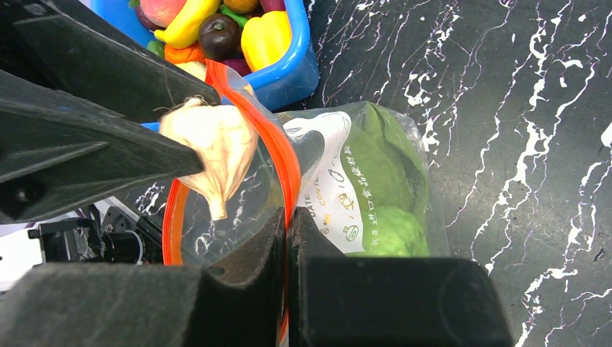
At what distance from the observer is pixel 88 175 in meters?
0.130

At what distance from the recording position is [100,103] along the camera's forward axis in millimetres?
154

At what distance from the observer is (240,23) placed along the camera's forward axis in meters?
0.420

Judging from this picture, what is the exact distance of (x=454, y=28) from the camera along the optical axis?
0.361 m

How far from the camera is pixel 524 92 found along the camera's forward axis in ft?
1.062

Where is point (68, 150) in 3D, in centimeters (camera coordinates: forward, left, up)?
(11.8, 9.1, 1.0)

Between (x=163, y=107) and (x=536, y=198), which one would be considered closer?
(x=163, y=107)

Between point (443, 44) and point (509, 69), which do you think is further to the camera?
point (443, 44)

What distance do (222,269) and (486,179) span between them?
1.072 ft

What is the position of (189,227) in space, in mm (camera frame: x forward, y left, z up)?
(480, 180, -78)

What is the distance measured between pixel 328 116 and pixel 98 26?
0.120 metres

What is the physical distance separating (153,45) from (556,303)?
0.594 m

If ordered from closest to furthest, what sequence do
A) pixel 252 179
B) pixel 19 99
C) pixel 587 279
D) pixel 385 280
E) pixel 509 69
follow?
pixel 385 280 → pixel 19 99 → pixel 587 279 → pixel 509 69 → pixel 252 179

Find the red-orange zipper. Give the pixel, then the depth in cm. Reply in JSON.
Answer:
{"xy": [286, 155], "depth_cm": 13.2}

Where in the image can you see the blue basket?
(297,66)

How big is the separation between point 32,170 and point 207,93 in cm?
7.6

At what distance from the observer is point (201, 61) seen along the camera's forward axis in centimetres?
46.4

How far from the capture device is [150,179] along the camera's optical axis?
5.34 inches

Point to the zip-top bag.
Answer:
(347, 170)

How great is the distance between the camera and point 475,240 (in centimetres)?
32.4
